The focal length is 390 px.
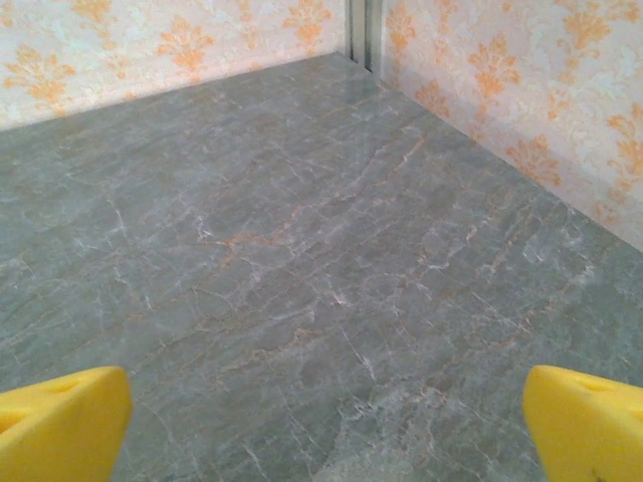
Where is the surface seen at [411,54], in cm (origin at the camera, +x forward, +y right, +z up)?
(43.4, 9.5, 20.4)

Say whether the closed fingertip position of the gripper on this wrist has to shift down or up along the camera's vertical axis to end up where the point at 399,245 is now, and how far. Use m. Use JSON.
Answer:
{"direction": "up", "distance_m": 0.030}

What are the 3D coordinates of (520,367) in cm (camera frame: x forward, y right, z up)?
(17.9, 9.0, -5.9)

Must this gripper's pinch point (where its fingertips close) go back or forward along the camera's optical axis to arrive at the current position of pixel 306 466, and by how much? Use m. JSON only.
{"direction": "forward", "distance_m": 0.061}

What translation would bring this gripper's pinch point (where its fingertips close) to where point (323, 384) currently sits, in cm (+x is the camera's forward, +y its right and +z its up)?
(8.5, -0.2, -3.1)

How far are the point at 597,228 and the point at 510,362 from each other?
0.118 m

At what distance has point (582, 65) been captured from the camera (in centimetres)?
27.1

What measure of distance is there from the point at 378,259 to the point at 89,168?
252 millimetres

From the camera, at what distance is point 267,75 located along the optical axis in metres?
0.436

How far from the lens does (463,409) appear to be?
0.548 feet

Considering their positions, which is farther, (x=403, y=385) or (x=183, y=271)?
(x=183, y=271)

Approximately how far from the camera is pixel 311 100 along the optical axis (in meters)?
0.384

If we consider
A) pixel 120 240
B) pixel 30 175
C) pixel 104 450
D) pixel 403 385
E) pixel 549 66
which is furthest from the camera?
pixel 30 175

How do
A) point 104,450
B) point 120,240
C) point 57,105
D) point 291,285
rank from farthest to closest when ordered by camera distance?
point 57,105 > point 120,240 > point 291,285 > point 104,450

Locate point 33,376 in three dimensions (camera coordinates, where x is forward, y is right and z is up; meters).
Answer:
(0.189, -0.142, -0.067)

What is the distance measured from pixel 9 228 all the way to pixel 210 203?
0.139 metres

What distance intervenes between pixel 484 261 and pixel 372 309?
0.074m

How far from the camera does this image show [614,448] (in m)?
0.066

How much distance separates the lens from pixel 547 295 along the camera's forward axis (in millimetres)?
206

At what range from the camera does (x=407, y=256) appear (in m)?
0.231

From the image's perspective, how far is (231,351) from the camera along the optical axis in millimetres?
193

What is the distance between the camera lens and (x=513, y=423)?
0.531 ft

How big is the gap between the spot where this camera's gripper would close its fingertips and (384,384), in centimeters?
9.3

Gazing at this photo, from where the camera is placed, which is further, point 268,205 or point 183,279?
point 268,205

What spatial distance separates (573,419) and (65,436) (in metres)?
0.097

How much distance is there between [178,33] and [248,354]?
36.7cm

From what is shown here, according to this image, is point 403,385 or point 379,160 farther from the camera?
point 379,160
